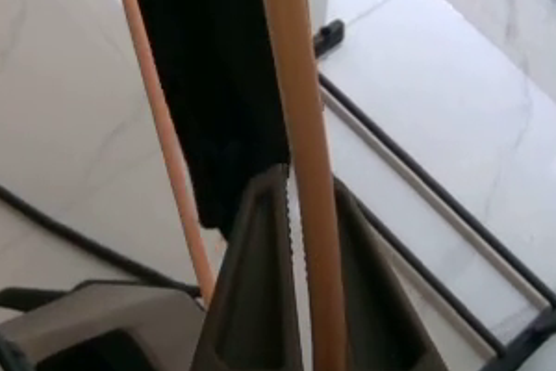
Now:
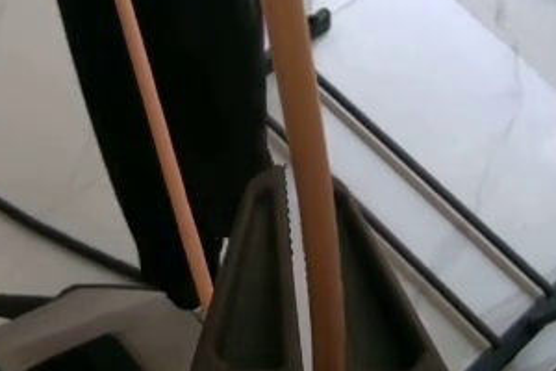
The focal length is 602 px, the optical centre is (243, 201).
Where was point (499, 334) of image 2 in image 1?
[505, 343]
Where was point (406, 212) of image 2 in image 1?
[415, 221]
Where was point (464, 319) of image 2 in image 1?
[469, 327]
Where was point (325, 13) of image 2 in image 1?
[338, 25]
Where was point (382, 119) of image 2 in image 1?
[393, 129]
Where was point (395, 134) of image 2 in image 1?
[405, 144]
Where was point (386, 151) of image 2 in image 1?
[396, 160]
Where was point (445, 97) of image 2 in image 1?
[455, 109]
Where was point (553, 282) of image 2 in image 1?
out of view
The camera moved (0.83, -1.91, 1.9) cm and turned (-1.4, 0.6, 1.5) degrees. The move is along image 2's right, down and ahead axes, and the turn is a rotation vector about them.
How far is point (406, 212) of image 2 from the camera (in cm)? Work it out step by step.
In image 1: (415, 221)
Lens distortion: small
Without the rotation = (415, 221) rotated by (1.4, -0.6, -1.5) degrees = (408, 202)
Shift in y = 202 - 212 = -10 px
Pixels from centre = 202 - 201 = 1 px
Depth = (focal length · move down - pixels from centre · move ahead) / shift = (602 · (-1.91) - 1 · 1.9) / (-10) = (-1149.82 - 1.9) / (-10) = -1151.72 / (-10) = 115.2 cm
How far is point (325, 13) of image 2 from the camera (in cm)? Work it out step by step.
In image 1: (338, 25)
Lens distortion: small
Without the rotation = (338, 25) rotated by (1.4, -0.6, -1.5) degrees = (327, 7)
Shift in y = 7 - 13 = -6 px, too small to triangulate
Estimated depth ≈ 126.5 cm
